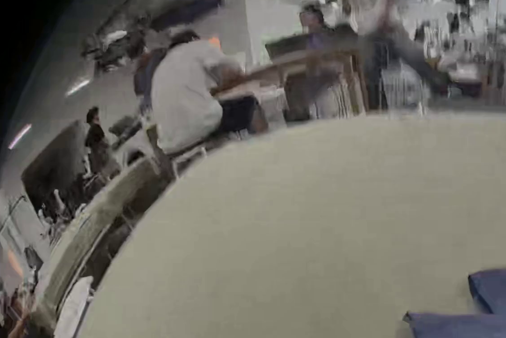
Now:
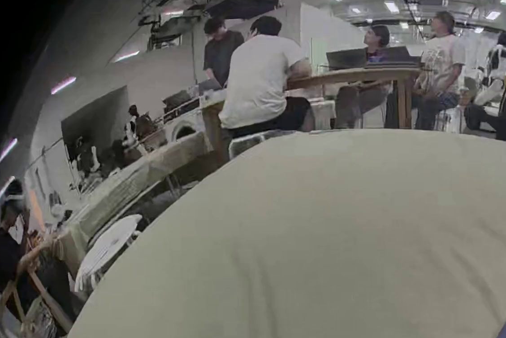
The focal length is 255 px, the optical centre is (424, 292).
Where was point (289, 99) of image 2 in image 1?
[227, 105]
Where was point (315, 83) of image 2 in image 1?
[258, 77]
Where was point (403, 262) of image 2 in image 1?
out of view
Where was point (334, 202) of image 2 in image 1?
[231, 263]
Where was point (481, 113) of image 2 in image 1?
[445, 78]
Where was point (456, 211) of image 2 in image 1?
[377, 255]
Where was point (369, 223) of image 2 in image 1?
[262, 300]
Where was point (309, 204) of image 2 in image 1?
[208, 270]
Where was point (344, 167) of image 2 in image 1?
[256, 194]
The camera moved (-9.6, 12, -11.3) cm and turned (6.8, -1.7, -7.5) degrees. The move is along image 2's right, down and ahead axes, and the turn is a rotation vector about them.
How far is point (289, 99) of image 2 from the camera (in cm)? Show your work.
Match in image 1: (227, 105)
Lens distortion: too large to triangulate
Depth by eye: about 120.1 cm
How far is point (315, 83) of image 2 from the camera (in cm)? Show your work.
Match in image 1: (258, 77)
Lens distortion: too large to triangulate
Depth by eye: about 117.1 cm
